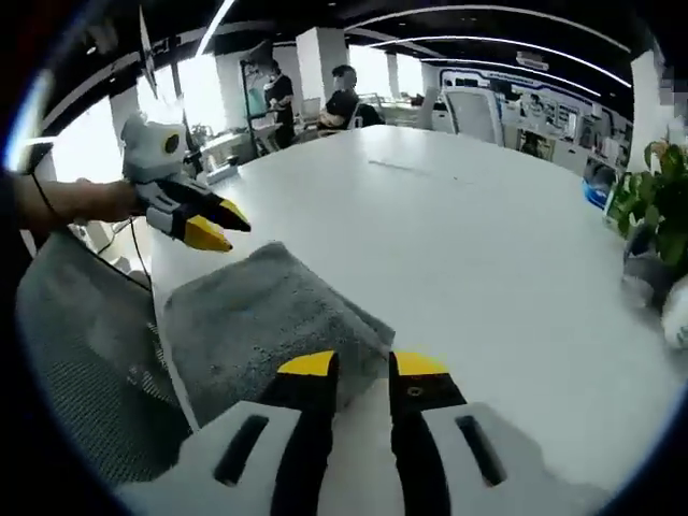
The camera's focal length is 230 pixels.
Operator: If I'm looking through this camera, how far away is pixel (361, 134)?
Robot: About 92.1 cm
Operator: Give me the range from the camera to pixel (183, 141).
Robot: About 18.0 cm
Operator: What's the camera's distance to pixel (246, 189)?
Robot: About 50.7 cm
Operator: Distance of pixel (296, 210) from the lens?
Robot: About 38.8 cm
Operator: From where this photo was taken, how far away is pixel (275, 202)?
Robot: About 42.2 cm
